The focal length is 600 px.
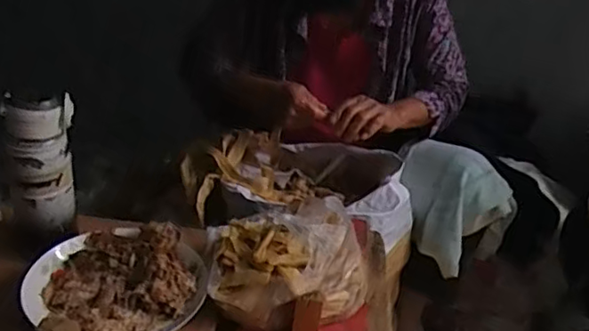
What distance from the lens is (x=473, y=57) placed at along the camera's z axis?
5.206 ft

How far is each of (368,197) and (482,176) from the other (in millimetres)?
219

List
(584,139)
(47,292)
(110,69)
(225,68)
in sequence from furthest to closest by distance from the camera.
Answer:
(110,69) → (584,139) → (225,68) → (47,292)

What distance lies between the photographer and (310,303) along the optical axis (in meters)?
0.72

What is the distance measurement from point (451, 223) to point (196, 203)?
45.7 cm

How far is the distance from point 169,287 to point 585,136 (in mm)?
1175

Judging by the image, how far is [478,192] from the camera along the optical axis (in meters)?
1.09

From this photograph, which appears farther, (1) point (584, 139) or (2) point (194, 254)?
(1) point (584, 139)

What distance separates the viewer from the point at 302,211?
81.8 cm

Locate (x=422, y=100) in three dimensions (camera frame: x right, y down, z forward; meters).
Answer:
(0.243, -0.124, 1.156)

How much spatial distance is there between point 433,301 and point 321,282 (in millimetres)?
670

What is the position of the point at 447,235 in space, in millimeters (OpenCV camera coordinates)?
(276, 126, 1092)

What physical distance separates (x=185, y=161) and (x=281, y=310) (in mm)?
436

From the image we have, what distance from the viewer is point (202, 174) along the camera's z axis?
43.13 inches

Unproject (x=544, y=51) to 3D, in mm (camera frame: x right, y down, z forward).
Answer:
(608, -278, 1490)

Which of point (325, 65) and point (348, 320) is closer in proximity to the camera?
point (348, 320)

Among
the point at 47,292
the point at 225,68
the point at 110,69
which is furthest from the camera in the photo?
the point at 110,69

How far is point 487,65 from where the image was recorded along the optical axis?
1.58 m

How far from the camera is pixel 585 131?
1491 millimetres

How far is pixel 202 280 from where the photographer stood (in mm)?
756

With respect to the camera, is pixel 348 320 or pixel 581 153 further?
pixel 581 153

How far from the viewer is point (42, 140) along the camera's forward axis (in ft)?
2.40

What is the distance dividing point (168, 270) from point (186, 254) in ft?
0.17
